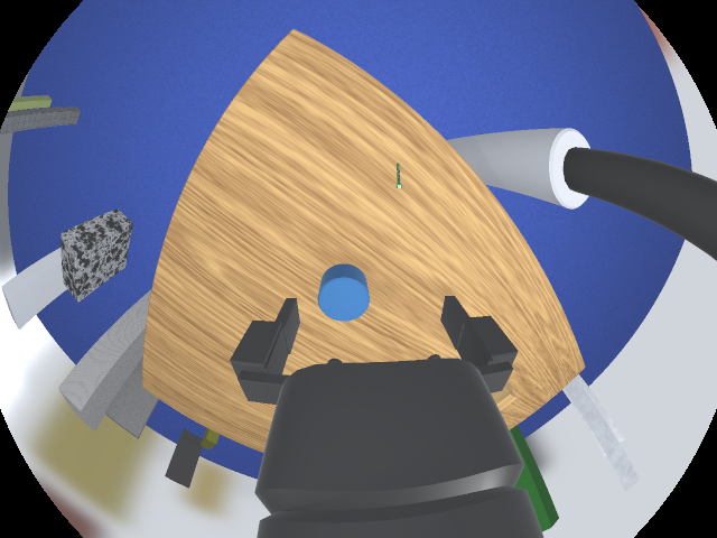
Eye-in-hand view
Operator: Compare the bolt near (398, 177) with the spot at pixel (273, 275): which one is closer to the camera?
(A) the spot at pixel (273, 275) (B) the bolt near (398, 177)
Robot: B
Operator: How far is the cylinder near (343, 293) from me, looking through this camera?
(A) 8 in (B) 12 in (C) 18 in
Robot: A
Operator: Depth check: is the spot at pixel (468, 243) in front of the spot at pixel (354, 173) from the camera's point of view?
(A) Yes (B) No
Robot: B
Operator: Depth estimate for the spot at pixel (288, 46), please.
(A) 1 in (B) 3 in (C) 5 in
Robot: C
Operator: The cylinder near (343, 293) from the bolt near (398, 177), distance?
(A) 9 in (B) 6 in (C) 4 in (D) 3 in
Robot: C
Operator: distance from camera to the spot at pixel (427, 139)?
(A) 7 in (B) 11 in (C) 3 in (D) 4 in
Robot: A
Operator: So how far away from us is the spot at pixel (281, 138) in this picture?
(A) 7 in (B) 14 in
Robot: A
